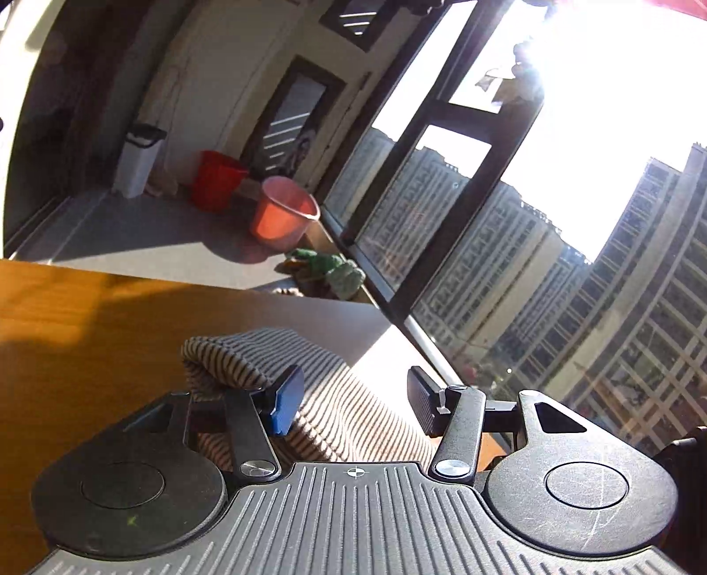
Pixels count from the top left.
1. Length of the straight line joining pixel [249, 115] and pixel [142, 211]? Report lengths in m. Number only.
1.025
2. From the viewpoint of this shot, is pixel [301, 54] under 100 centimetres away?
No
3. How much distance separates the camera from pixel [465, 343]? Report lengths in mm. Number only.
1378
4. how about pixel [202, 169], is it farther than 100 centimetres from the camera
Yes
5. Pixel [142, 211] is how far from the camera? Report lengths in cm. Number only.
143.3
